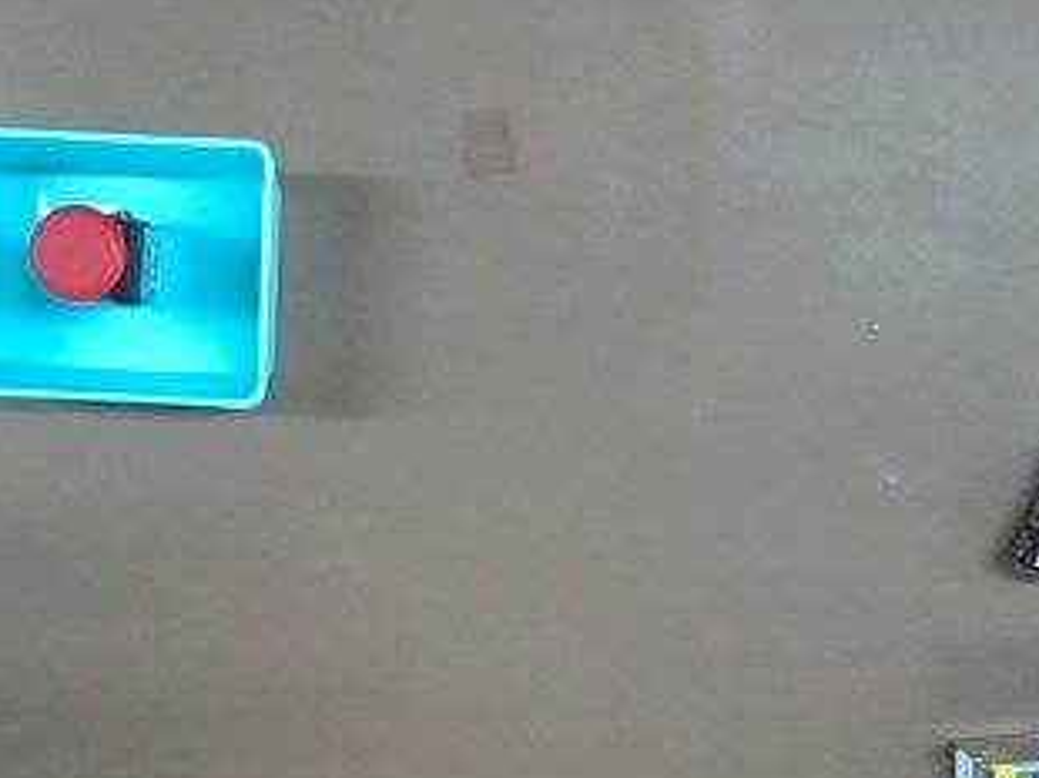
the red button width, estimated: 37 mm.
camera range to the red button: 515 mm.
